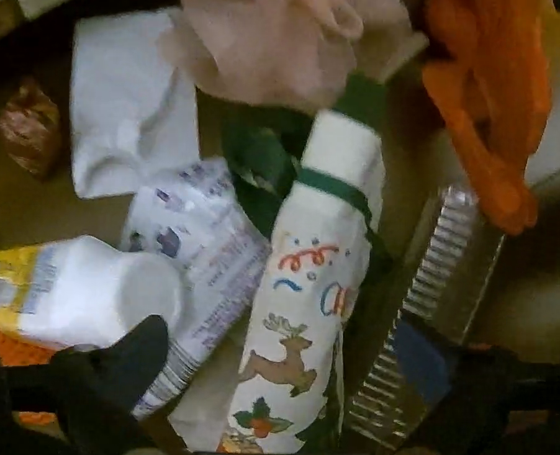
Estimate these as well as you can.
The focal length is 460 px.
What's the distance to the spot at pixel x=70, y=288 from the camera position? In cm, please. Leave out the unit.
18
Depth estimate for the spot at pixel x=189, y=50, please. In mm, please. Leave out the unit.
284
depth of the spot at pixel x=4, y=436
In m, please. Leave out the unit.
0.06
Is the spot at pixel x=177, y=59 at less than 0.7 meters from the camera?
yes
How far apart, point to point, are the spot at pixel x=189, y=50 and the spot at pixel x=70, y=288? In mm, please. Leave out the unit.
176
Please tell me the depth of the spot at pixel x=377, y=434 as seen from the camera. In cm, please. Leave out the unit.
27
